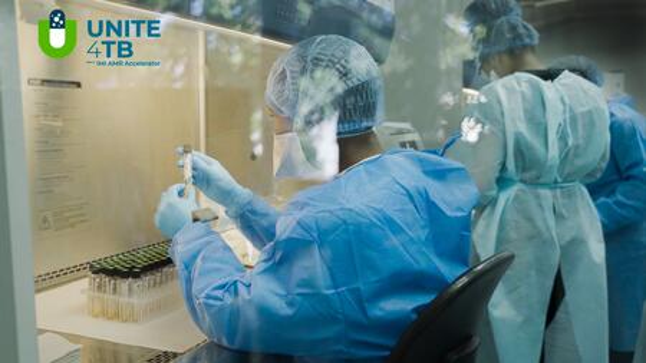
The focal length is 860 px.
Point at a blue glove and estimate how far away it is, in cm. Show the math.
Location: (217, 182)
Edges: (178, 148), (243, 205)
Apparent size = √((243 − 178)² + (205 − 148)²) = 86 px
True size ≈ 18.3 cm
Distance = focal length × true size / apparent size = 860 × 18.3 / 86 = 183.0 cm
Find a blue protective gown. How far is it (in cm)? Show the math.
Location: (335, 260)
Edges: (191, 314), (475, 200)
Apparent size = √((475 − 191)² + (314 − 200)²) = 306 px
True size ≈ 58.6 cm
Distance = focal length × true size / apparent size = 860 × 58.6 / 306 = 164.7 cm
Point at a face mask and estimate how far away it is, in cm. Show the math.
Location: (292, 159)
Edges: (276, 135), (306, 178)
Apparent size = √((306 − 276)² + (178 − 135)²) = 52 px
True size ≈ 11.5 cm
Distance = focal length × true size / apparent size = 860 × 11.5 / 52 = 190.2 cm
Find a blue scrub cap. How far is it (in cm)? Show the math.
Location: (328, 85)
Edges: (269, 75), (382, 95)
Apparent size = √((382 − 269)² + (95 − 75)²) = 115 px
True size ≈ 24.7 cm
Distance = focal length × true size / apparent size = 860 × 24.7 / 115 = 184.7 cm
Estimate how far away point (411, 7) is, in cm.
252.5
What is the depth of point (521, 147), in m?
2.388
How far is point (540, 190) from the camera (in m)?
2.441
